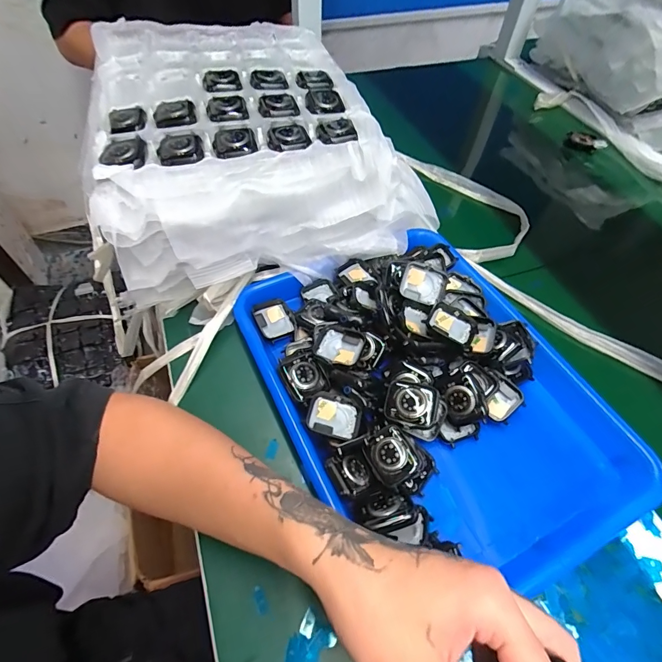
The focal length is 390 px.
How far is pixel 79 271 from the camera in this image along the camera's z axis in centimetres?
143.2

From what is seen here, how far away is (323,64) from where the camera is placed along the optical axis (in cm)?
46.1

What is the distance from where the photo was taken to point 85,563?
756mm

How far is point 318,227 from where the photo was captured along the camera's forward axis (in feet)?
1.240

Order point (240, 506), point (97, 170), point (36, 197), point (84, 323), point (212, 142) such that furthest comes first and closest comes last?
1. point (36, 197)
2. point (84, 323)
3. point (212, 142)
4. point (97, 170)
5. point (240, 506)

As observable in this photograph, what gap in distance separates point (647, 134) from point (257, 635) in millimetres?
858

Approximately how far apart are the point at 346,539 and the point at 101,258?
1.680 feet

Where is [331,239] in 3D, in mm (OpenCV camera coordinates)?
(1, -96, 412)

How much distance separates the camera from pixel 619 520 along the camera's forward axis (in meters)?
0.283

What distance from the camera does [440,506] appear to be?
30.9 centimetres

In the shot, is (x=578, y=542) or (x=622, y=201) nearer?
(x=578, y=542)

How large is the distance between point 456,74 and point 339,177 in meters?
0.692

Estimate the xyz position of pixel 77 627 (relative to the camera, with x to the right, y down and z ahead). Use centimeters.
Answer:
(-24.8, 29.0, 38.5)

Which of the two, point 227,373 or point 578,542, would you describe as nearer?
point 578,542

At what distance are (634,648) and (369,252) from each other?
372 millimetres

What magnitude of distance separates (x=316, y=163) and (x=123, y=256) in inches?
7.62

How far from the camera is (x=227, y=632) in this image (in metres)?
0.265

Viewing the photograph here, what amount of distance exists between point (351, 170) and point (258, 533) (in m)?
0.294

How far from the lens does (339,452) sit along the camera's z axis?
304mm

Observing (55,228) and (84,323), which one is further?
(55,228)

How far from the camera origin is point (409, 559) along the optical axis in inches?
7.65

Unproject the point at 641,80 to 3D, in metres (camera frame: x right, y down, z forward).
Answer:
(0.467, -0.377, 0.590)

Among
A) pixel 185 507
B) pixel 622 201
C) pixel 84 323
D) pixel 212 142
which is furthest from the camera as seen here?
pixel 84 323
